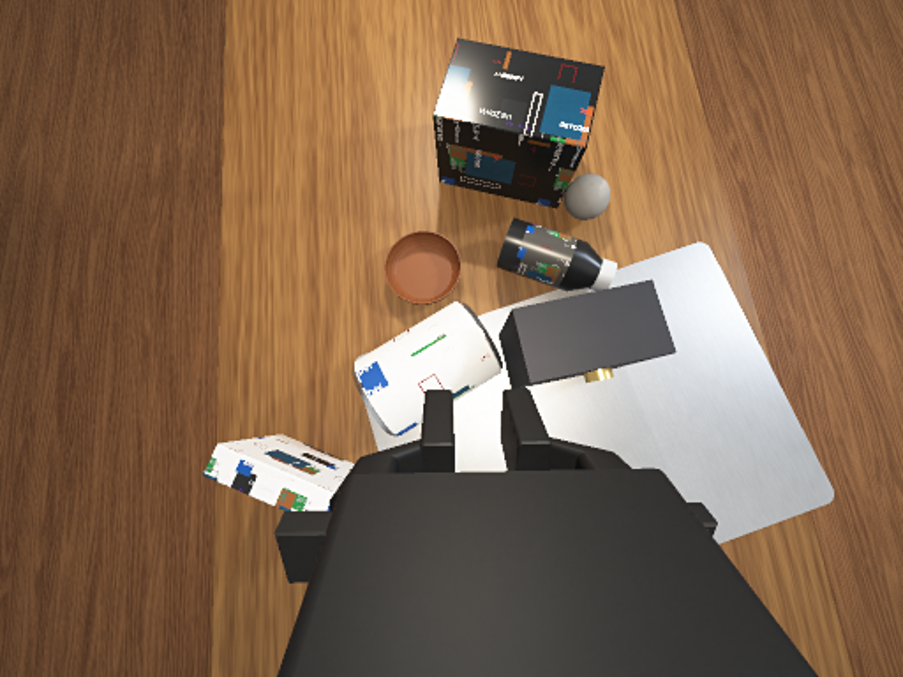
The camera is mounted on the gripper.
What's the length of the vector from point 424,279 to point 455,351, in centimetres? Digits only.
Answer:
12
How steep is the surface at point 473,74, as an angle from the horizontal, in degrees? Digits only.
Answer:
0
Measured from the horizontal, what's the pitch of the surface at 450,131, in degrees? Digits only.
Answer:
90
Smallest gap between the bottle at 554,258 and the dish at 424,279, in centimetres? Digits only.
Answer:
3
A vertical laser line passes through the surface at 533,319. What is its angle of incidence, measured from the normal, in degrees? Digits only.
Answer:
0
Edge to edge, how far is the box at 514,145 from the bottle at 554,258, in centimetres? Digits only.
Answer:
4
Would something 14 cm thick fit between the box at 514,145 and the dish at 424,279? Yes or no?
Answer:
No.
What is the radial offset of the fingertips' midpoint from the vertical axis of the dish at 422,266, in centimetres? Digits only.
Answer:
14
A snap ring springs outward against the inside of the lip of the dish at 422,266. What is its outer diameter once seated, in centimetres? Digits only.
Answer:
7
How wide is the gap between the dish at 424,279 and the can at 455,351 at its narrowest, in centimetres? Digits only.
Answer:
2
